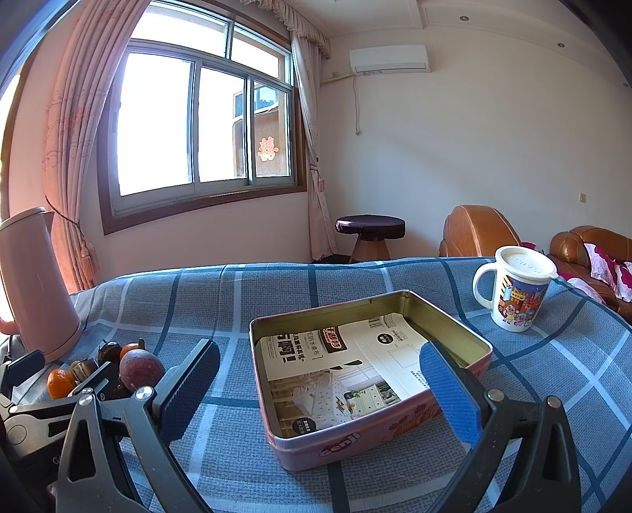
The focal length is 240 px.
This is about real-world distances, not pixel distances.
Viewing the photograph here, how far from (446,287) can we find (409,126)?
2253 millimetres

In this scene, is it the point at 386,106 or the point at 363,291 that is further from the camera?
the point at 386,106

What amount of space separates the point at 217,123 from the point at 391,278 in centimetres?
162.9

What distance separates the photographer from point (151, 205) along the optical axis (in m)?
0.998

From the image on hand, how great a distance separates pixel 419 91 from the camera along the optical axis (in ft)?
5.663

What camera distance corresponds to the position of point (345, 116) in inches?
83.88

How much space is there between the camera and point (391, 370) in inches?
8.78

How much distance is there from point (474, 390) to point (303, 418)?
6.01 inches

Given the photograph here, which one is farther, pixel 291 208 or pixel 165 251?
pixel 291 208

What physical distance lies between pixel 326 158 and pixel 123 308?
97.29 inches

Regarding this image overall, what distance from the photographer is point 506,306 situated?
251 millimetres

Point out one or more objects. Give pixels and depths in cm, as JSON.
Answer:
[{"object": "tin", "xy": [458, 327], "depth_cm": 20.8}]

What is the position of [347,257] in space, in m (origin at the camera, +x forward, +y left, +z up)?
(2.586, -0.305, 0.158)

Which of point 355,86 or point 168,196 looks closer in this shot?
point 168,196

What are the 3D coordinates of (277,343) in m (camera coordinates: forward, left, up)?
(0.258, 0.046, -0.080)

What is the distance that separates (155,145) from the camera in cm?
97.1

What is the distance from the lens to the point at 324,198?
2.330m

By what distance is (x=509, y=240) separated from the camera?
910mm
